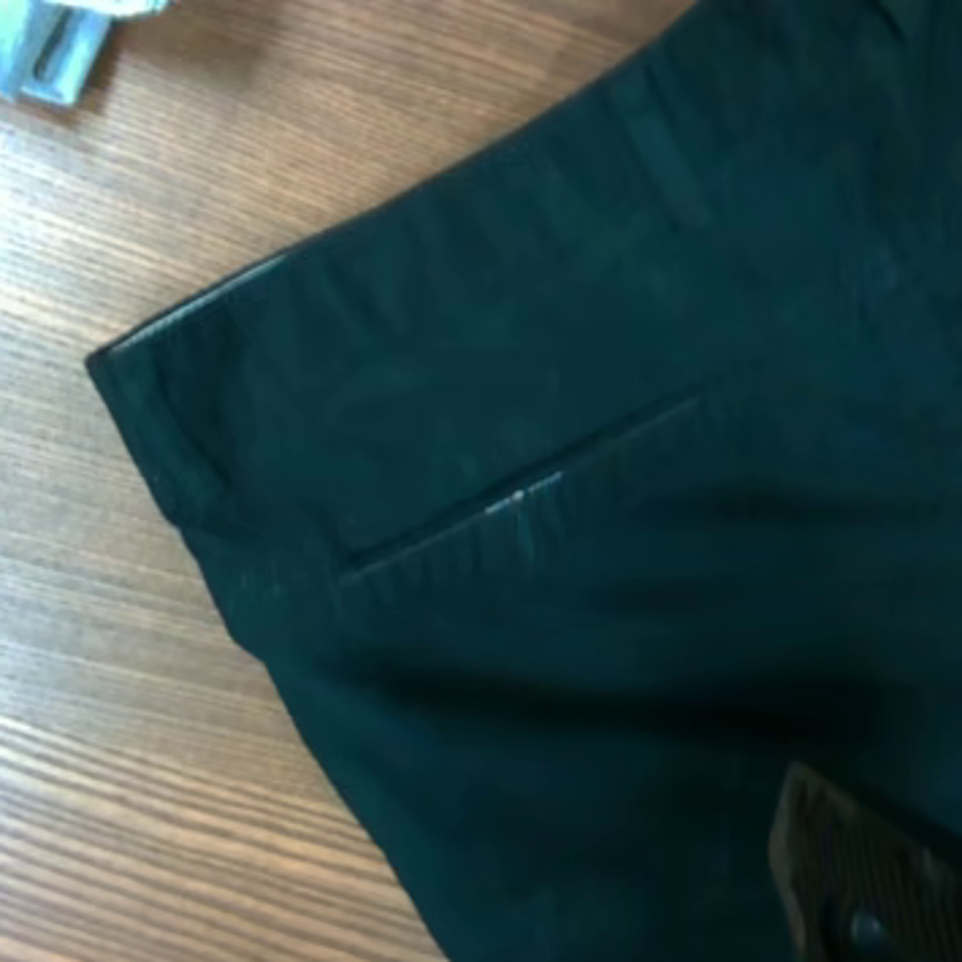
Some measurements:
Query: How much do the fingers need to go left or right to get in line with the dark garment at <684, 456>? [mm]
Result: I'd say 105 mm to the right.
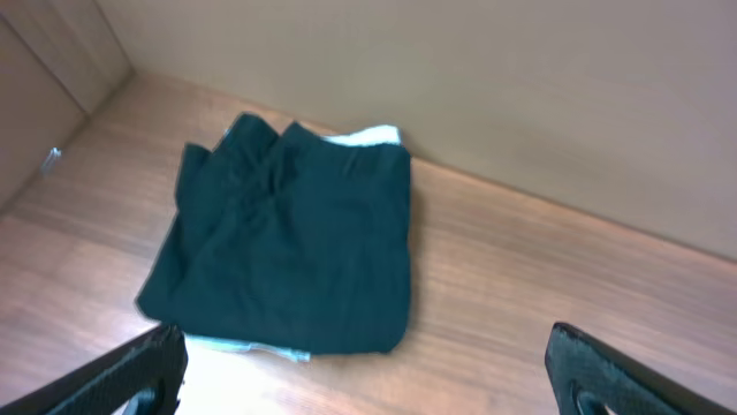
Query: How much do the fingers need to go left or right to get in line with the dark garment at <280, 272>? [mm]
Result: I'd say 93 mm to the left.
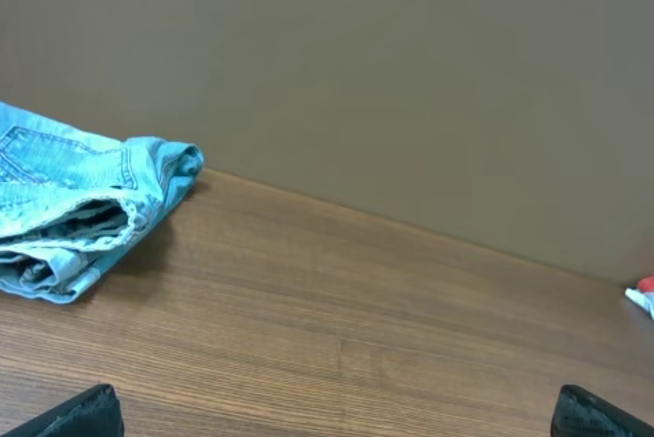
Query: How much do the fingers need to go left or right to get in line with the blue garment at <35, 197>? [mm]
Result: I'd say 251 mm to the left.
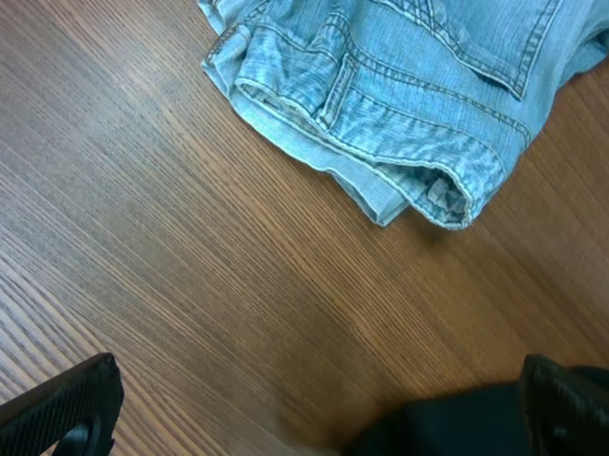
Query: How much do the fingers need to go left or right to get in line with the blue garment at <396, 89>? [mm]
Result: I'd say 49 mm to the right.
